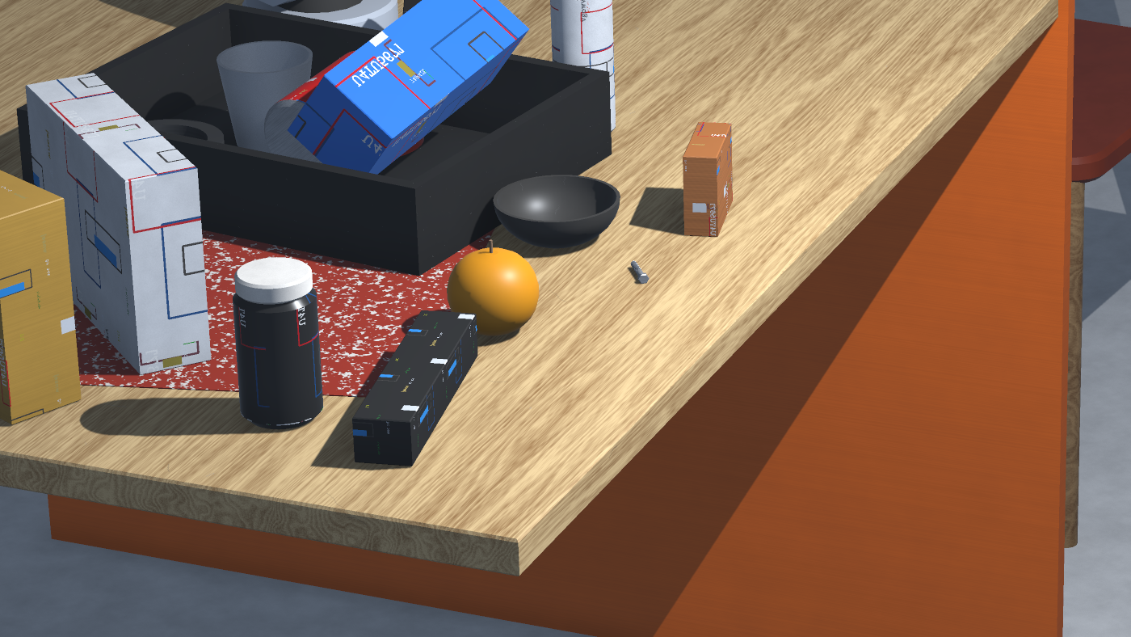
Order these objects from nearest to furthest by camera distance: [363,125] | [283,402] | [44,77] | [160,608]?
[283,402] < [363,125] < [44,77] < [160,608]

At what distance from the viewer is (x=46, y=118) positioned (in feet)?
10.555

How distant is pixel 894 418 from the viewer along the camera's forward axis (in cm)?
412.0

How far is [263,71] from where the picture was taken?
3.569 meters

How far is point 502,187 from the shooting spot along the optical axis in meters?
3.365

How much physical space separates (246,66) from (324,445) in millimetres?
655

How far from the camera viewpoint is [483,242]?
3339 millimetres

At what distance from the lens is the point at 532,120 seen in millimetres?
3388

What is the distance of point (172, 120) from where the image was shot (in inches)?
139.58

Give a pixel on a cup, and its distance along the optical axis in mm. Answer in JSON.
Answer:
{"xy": [260, 84], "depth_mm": 3495}

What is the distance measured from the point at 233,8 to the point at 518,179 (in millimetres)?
412

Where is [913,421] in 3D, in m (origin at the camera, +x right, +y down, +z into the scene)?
(0.348, 0.103, 4.113)

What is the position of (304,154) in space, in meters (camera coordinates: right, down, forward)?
(-0.216, -0.136, 3.413)

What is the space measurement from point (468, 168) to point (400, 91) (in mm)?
88

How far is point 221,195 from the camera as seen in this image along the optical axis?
11.021 ft

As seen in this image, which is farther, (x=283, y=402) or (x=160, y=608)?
(x=160, y=608)

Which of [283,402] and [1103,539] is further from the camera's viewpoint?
[1103,539]

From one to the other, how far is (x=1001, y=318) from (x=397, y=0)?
671 mm
